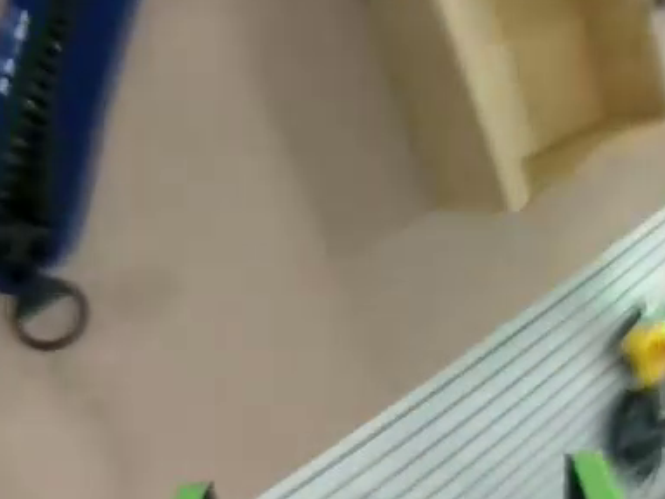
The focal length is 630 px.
Prompt: Between the spot at x=14, y=142 and the pouch near x=54, y=87, what's the distance (cm)? Answer in JSON.
Response: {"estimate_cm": 3}

Prompt: How far is it from the spot at x=354, y=137 over to the spot at x=660, y=158 (cm)? Answer in JSON.
Response: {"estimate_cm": 40}

Prompt: the spot at x=354, y=137 further from lens than the pouch near x=54, y=87
Answer in JSON.
Response: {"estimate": true}

Prompt: How far does the spot at x=213, y=170 lie from the point of view of this shot (cm)? Answer in JSON.
Response: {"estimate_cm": 40}

